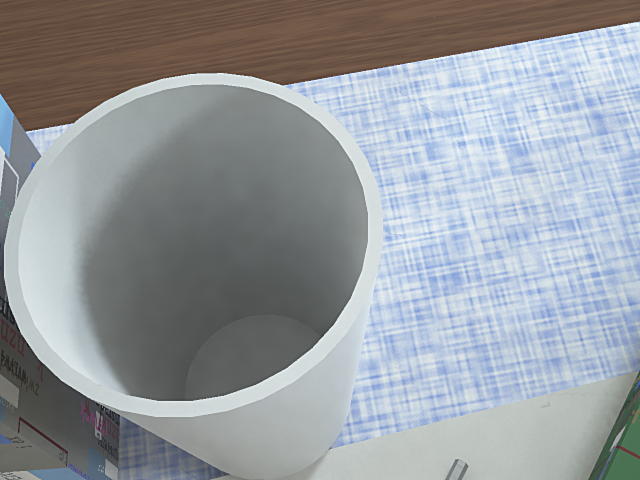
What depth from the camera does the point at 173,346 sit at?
273 mm

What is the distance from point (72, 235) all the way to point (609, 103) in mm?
201

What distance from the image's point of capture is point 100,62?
4.229ft

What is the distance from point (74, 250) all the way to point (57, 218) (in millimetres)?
11

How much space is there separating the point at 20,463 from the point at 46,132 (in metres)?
0.147

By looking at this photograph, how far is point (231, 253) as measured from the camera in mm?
262

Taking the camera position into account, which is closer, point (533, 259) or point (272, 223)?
point (272, 223)

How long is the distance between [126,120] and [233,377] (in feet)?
0.349

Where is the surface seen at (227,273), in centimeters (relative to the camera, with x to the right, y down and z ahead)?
(-2.7, 1.0, 27.0)

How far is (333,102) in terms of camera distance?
334mm

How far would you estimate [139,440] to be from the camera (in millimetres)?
285

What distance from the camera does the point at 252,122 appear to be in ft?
0.694

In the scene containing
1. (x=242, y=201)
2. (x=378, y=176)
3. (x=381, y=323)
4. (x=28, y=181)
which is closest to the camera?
(x=28, y=181)

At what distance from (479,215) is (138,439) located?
13.2 cm

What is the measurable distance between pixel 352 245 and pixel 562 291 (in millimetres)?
109

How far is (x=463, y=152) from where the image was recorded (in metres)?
0.321

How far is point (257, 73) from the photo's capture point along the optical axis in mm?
1260

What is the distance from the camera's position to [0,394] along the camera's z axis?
0.197m

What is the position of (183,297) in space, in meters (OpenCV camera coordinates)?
(-0.039, 0.017, 0.267)

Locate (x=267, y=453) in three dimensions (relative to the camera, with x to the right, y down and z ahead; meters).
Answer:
(-0.013, 0.052, 0.227)

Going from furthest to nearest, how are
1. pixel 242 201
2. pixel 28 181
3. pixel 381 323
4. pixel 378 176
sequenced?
1. pixel 378 176
2. pixel 381 323
3. pixel 242 201
4. pixel 28 181

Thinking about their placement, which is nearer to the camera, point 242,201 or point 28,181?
point 28,181
